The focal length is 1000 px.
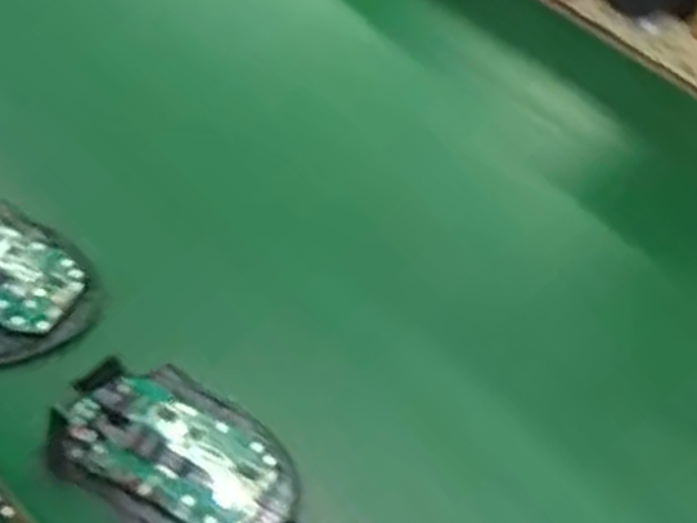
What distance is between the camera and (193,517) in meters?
0.464

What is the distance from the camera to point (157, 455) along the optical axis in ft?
1.554

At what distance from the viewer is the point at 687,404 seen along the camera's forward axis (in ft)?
1.768

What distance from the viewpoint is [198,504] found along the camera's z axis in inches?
18.35

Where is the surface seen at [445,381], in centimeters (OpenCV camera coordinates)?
(5.8, 7.0, 59.9)

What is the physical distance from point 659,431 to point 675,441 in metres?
0.010

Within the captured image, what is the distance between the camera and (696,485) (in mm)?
522

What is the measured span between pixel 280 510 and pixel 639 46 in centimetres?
33.9

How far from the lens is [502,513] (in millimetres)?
559

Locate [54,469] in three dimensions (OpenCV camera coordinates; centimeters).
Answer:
(-13.5, 9.5, 48.2)

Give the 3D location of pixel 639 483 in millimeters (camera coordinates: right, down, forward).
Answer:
(154, 117, 537)

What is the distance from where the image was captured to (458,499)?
569 mm

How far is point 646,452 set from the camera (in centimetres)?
54.1

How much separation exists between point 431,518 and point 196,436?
15.9 cm

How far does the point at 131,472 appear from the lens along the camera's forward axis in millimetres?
473
